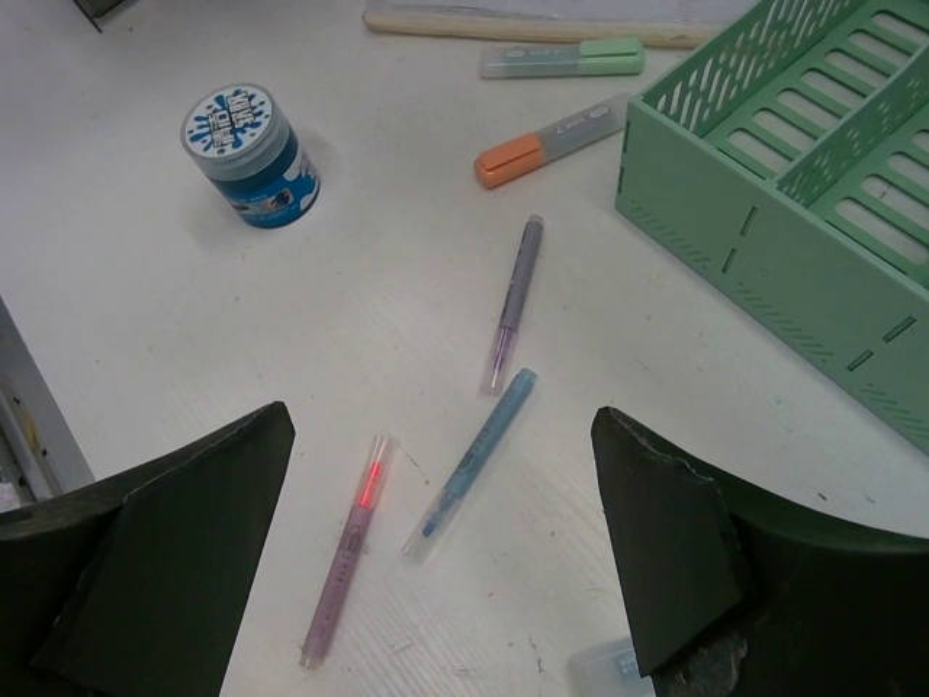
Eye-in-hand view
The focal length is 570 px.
In which direction, leftward or rightward from the camera, would a sideways sweep of the purple pen near (513, 302) bring it into contact with the pink pen near (346, 549)?
leftward
Scanning the photo from the right edge inward, does the pink pen near (346, 549) show up earlier than the purple pen near (513, 302)?
no
Suppose a haze effect is added that grows stronger toward the bottom of the picture; which of the pink pen near (346, 549) or the purple pen near (513, 302) looks hazier?
the pink pen
